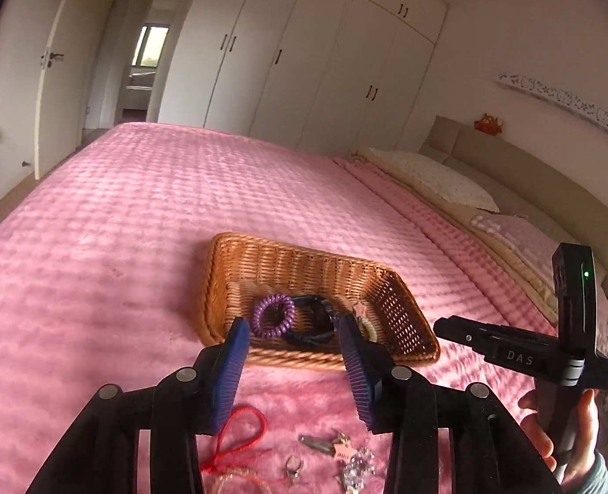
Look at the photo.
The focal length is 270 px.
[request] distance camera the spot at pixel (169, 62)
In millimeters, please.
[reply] About 1398 millimeters.
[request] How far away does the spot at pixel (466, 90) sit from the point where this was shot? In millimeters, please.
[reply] About 1619 millimeters.
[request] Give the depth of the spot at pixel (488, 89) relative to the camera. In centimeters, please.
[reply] About 143.3 centimeters.
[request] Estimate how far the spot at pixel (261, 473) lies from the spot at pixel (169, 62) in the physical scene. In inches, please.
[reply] About 84.2 inches.
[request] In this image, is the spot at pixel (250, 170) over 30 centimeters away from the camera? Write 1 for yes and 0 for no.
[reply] 1
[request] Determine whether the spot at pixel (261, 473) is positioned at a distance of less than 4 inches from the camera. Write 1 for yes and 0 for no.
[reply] 0
